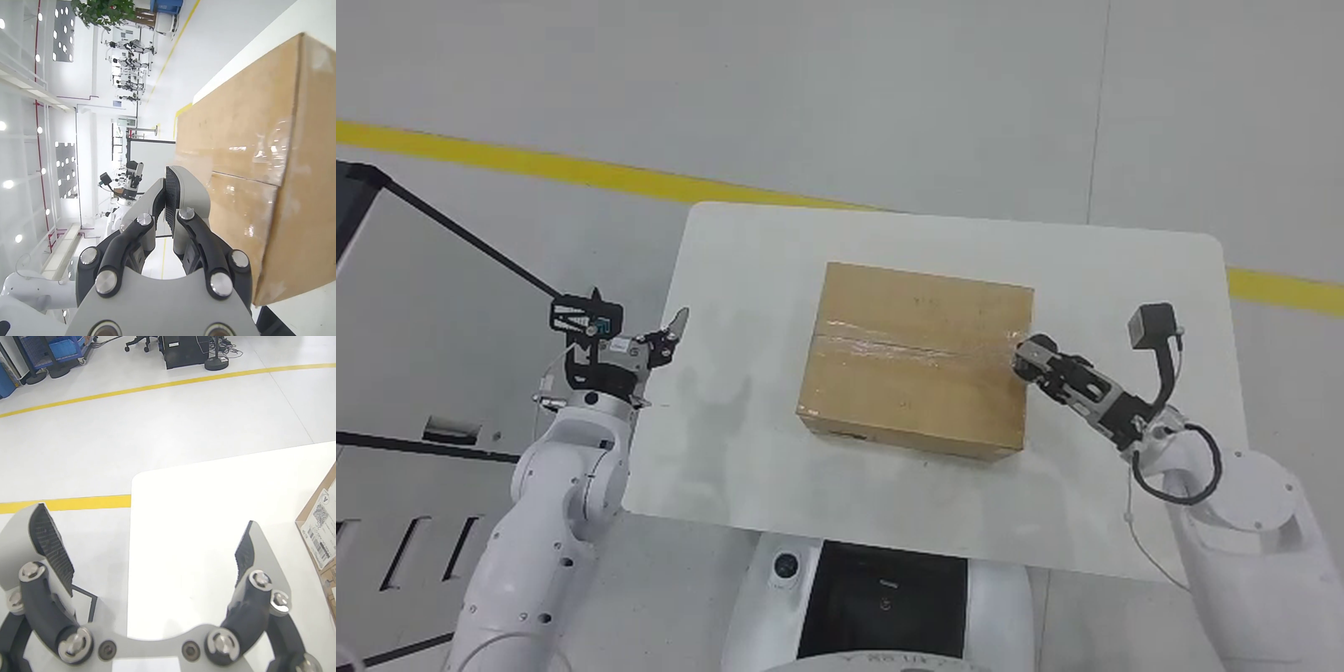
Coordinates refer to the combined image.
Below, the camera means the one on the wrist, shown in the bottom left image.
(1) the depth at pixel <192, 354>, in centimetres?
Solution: About 218.2 cm.
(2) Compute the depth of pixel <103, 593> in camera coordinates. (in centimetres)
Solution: Approximately 90.3 cm.
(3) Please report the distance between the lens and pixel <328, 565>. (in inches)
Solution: It's about 11.5 in away.
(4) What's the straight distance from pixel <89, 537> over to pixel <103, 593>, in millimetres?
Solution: Somewhere around 327 mm.
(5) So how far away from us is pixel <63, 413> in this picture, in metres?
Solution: Estimated at 1.969 m.
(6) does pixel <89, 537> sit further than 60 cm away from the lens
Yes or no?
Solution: Yes
